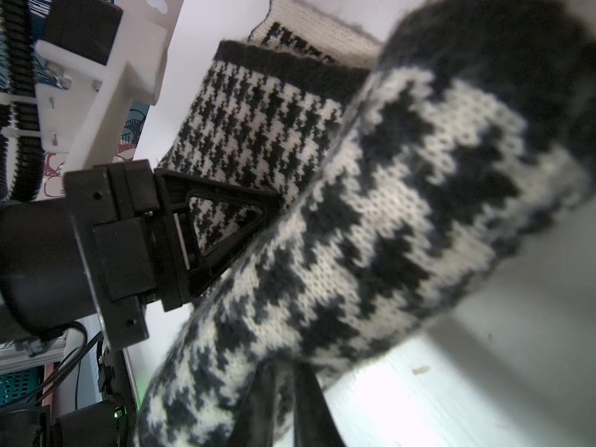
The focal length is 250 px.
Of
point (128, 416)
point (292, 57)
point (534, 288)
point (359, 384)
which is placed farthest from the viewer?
point (128, 416)

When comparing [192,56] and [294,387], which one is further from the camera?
[192,56]

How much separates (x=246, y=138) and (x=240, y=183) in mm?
32

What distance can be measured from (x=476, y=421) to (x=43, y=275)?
0.571 ft

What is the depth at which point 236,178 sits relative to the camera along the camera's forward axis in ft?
0.619

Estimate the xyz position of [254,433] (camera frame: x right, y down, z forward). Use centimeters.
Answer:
(-1.1, 4.8, 6.1)

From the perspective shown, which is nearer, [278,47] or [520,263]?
[520,263]

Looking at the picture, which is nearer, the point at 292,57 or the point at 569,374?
the point at 569,374

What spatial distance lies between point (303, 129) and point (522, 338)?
0.134 m

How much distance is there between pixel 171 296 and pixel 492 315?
0.134m

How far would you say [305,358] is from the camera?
0.082 metres

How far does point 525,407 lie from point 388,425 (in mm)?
54

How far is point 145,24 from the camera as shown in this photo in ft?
0.376

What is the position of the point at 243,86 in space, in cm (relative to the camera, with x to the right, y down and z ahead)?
(-4.4, -10.1, 19.5)

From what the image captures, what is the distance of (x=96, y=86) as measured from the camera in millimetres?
112

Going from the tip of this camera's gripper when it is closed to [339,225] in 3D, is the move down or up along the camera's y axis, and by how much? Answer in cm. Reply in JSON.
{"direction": "up", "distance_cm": 5.0}

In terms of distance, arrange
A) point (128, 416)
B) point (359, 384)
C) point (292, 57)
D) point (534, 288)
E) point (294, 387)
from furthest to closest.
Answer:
point (128, 416) → point (292, 57) → point (359, 384) → point (534, 288) → point (294, 387)

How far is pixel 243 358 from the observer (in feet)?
0.282

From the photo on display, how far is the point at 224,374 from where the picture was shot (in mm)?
89

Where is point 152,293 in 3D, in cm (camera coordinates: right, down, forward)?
(-6.3, 2.8, 10.3)

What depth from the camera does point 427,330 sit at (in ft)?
0.387

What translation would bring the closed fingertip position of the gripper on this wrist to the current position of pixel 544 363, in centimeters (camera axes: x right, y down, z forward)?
(9.4, -0.4, 0.2)

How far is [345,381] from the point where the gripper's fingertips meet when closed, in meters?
0.060

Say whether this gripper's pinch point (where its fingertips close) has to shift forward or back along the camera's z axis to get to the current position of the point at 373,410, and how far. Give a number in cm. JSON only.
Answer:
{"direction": "forward", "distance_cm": 3.2}

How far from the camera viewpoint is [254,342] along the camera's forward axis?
0.084 metres

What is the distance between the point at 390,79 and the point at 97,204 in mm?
99

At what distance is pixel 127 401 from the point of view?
28.6 cm
